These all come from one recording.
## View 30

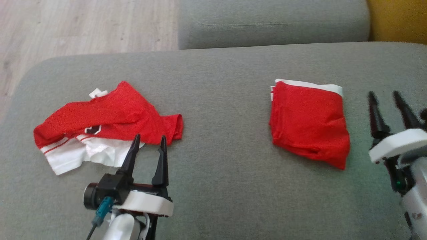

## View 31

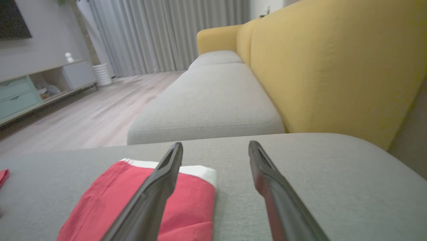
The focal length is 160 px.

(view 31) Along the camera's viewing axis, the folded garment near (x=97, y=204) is 19.0 centimeters out.
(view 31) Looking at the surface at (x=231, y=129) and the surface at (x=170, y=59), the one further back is the surface at (x=170, y=59).
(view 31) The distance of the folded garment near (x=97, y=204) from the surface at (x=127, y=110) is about 169.8 centimeters.
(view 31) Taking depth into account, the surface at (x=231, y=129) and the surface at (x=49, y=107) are 284.7 centimeters apart.
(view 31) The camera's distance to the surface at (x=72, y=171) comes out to 33.0 centimeters.
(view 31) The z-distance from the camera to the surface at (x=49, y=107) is 216.6 centimeters.
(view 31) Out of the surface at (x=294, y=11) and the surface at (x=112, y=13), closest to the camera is the surface at (x=294, y=11).
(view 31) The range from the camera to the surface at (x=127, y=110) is 168.1 centimeters.
